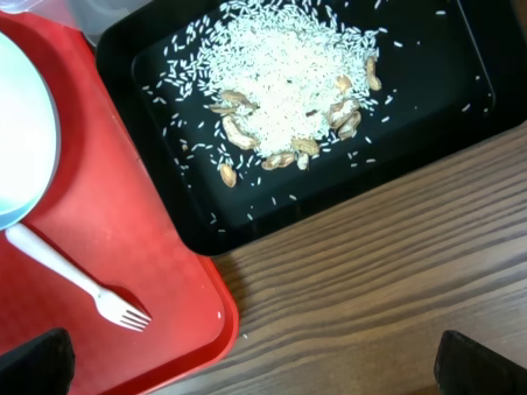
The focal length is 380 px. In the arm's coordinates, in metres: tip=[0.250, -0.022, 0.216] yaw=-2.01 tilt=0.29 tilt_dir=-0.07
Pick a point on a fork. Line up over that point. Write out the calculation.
Fork: at (116, 310)
Going straight down, the gripper lands at: (283, 209)
Error right in the image ≈ -0.152 m
Error up in the image ≈ -0.099 m
Image right, in the arm's axes = (cos(yaw), sin(yaw)) = (cos(-2.01), sin(-2.01)) = (-0.425, -0.905)
Image up, in the arm's axes = (-sin(yaw), cos(yaw)) = (0.905, -0.425)
Move = error right × image right + error up × image up = -0.152 × (-0.425, -0.905) + (-0.099) × (0.905, -0.425) = (-0.025, 0.180) m
New position = tip + move = (0.250, -0.022) + (-0.025, 0.180) = (0.225, 0.158) m
Length of the move = √((-0.025)² + 0.180²) = 0.182 m
Lined up to begin with (within 0.02 m)? 0.182 ≥ 0.02, so no
